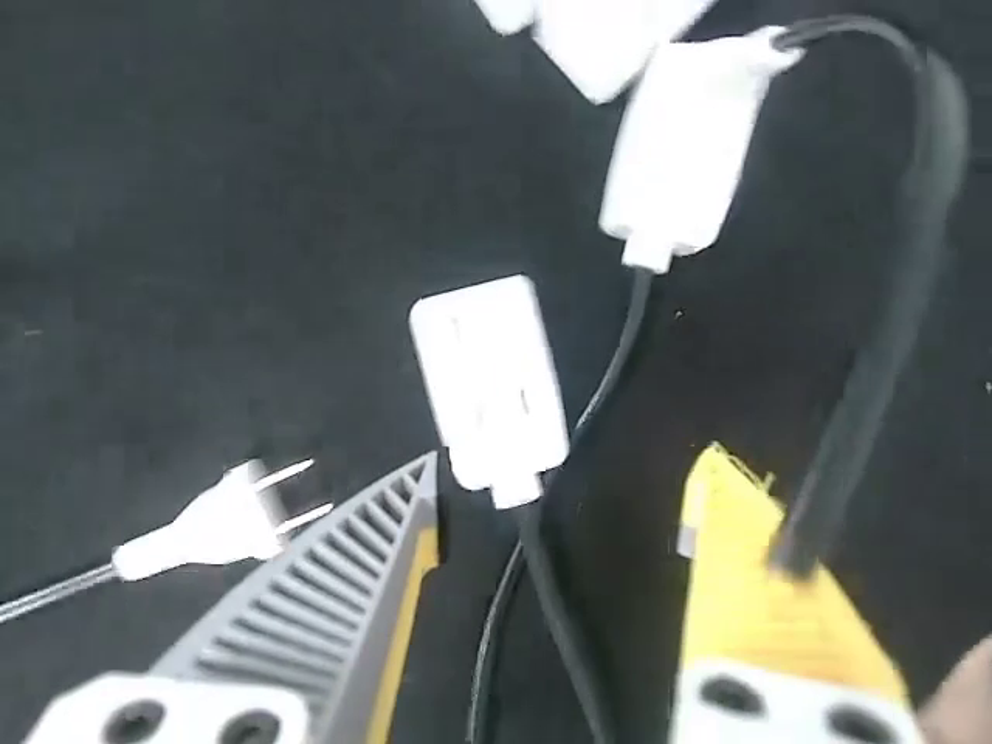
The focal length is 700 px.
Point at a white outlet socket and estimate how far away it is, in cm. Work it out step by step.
Location: (489, 389)
Edge pixels: (431, 411), (556, 380)
Size in the image = √((556 - 431)² + (411 - 380)²) = 129 px
Physical size ≈ 3.6 cm
Distance = focal length × physical size / size in the image = 700 × 3.6 / 129 = 19.5 cm
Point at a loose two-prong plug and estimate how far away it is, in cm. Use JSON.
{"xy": [234, 513], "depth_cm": 18.9}
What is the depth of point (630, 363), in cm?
20.4
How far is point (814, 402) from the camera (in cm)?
20.9
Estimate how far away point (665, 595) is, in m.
0.20
